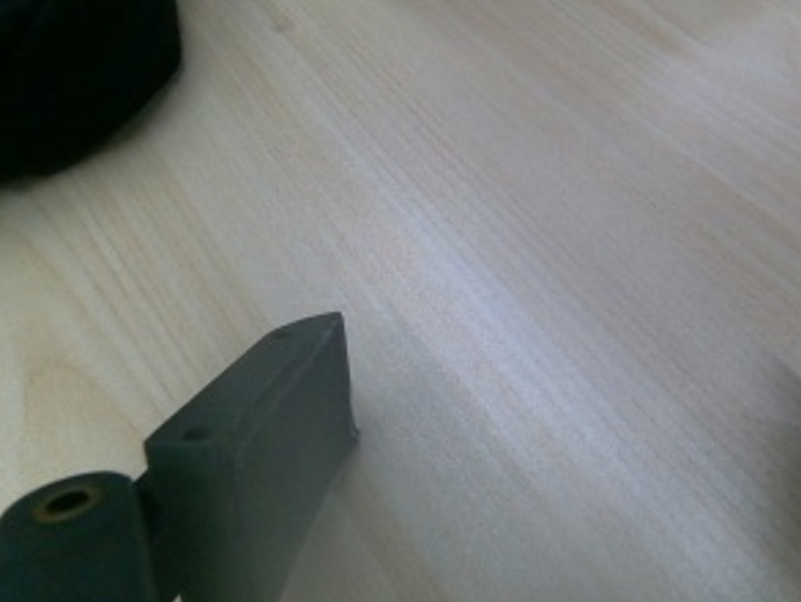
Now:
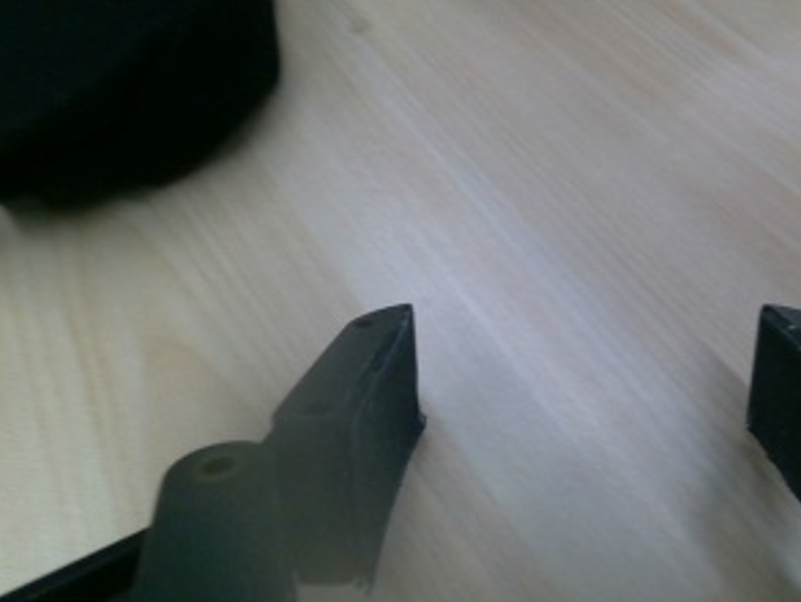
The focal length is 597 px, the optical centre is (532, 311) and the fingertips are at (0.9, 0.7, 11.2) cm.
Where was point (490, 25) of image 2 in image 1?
[419, 22]
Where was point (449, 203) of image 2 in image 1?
[367, 206]
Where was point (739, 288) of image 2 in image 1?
[672, 290]
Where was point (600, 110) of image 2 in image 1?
[529, 106]
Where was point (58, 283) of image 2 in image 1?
out of view
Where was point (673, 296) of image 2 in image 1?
[602, 300]
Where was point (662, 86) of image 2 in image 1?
[595, 79]
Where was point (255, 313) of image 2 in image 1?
[151, 326]
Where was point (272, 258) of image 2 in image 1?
[172, 266]
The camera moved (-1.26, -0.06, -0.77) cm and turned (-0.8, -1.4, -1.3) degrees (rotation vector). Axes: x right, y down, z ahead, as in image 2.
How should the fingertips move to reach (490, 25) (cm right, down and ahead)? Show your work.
Match in image 1: (419, 22)
Lens distortion: small
Corrected for the turn = (419, 22) rotated by (0.8, 1.4, 1.3) degrees = (440, 11)
Shift in x = 440 - 490 = -50 px
Pixels from centre = 440 - 532 = -92 px
Depth = (focal length * move right - pixels from centre * move ahead) / shift = (597 * (-1.26) - (-92) * (-0.77)) / (-50) = (-752.22 - 70.84) / (-50) = -823.06 / (-50) = 16.5 cm
Right of the camera = (x - centre x) * depth / focal length = (490 - 532) * 16.5 / 597 = -1.2 cm
Down from the camera = (y - centre y) * depth / focal length = (25 - 311) * 16.5 / 597 = -7.9 cm
From the fingertips = (right, down, depth) - fingertips = (-1.2, -7.9, 16.5) - (0.9, 0.7, 11.2) = (-2.1, -8.6, 5.3) cm
Between the fingers? no
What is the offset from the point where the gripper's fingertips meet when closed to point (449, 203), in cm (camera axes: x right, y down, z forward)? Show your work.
Match in image 1: (367, 206)
Lens distortion: small
Corrected for the turn = (367, 206) rotated by (0.8, 1.4, 1.3) degrees = (385, 195)
Shift in x = 385 - 449 = -64 px
Pixels from centre = 385 - 532 = -147 px
Depth = (focal length * move right - pixels from centre * move ahead) / shift = (597 * (-1.26) - (-147) * (-0.77)) / (-64) = (-752.22 - 113.19) / (-64) = -865.41 / (-64) = 13.5 cm
Right of the camera = (x - centre x) * depth / focal length = (449 - 532) * 13.5 / 597 = -1.9 cm
Down from the camera = (y - centre y) * depth / focal length = (203 - 311) * 13.5 / 597 = -2.4 cm
From the fingertips = (right, down, depth) - fingertips = (-1.9, -2.4, 13.5) - (0.9, 0.7, 11.2) = (-2.8, -3.1, 2.3) cm
Between the fingers? no
